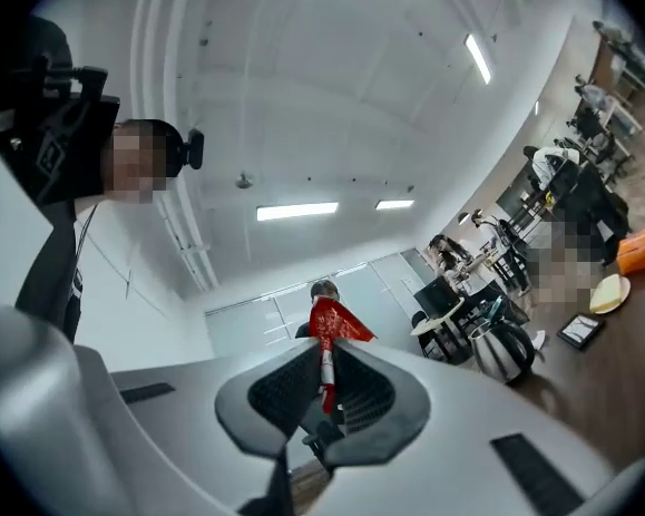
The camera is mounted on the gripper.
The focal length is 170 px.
> distance from camera to point <212, 338>?
Approximately 2.01 metres
> Estimate the distance between the camera and point <184, 235>.
Approximately 1.54 metres
> What's the front-to-back distance from point <282, 172> to point <355, 225>, relative to the camera?
Approximately 1.78 metres
